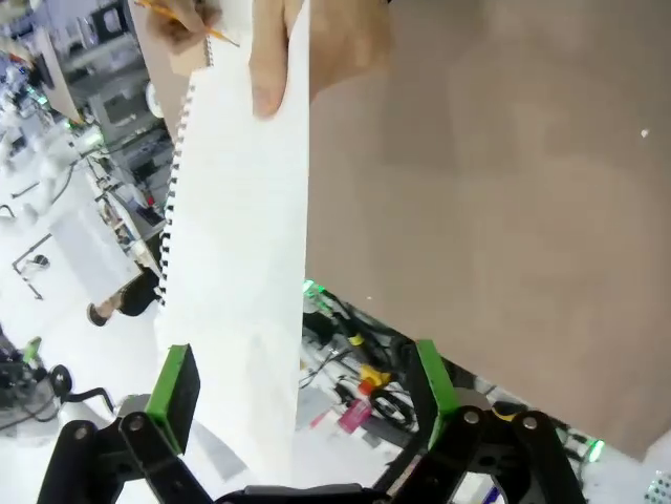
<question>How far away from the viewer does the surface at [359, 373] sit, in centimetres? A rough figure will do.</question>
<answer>Maybe 105 centimetres.</answer>
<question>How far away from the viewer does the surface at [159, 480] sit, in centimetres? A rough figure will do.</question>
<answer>Maybe 7 centimetres.</answer>
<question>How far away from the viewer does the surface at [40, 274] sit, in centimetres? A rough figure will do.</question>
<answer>Maybe 212 centimetres.</answer>
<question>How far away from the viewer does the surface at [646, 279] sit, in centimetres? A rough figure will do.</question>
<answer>Maybe 23 centimetres.</answer>
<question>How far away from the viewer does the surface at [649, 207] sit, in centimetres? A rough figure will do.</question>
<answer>Maybe 20 centimetres.</answer>
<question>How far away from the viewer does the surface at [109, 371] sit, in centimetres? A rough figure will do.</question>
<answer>Maybe 254 centimetres.</answer>
